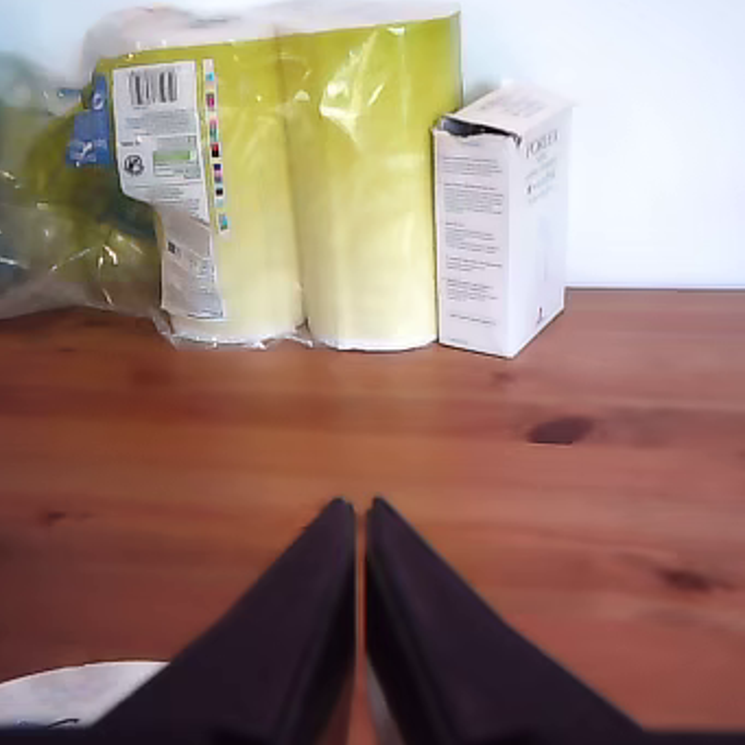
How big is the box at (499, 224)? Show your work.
Physical span ≈ 17.3 cm
Edges: (495, 354), (504, 88)
Span in pixels = √((504 − 495)² + (354 − 88)²) = 266 px
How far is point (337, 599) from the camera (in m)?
0.104
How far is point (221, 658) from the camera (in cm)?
8.8
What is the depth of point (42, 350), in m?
0.708
